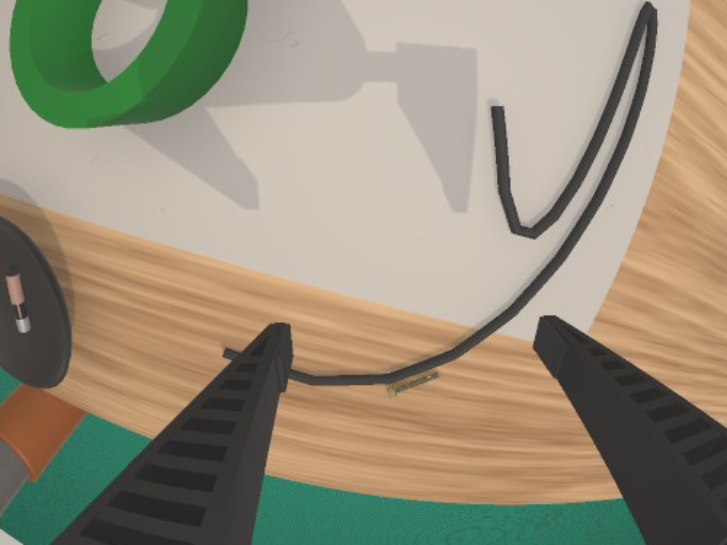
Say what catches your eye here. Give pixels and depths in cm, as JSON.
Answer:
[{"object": "battery", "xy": [18, 301], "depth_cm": 18.2}, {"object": "bolt", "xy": [412, 384], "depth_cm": 20.7}]

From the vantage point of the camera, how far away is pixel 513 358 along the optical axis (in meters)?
0.206

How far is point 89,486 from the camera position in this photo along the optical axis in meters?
1.369

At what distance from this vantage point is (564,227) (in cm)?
17.6

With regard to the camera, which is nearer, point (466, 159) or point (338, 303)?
point (466, 159)

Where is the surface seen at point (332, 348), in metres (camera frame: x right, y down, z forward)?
(-0.017, 0.041, 0.203)

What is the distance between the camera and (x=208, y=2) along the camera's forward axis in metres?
0.100

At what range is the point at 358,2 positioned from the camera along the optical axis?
13.8 centimetres

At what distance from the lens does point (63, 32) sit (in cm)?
11.4

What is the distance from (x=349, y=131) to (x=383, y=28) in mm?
50

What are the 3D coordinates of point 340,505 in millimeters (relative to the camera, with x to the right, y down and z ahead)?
(-78, 898, 1279)

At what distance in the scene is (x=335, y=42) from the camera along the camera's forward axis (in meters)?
0.145

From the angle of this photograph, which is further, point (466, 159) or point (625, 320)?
point (625, 320)

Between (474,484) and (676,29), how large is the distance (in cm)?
33.3

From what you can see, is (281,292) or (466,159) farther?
(281,292)

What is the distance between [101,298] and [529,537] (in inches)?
80.93

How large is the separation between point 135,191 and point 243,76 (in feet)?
0.267

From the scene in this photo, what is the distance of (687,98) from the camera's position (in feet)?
0.479
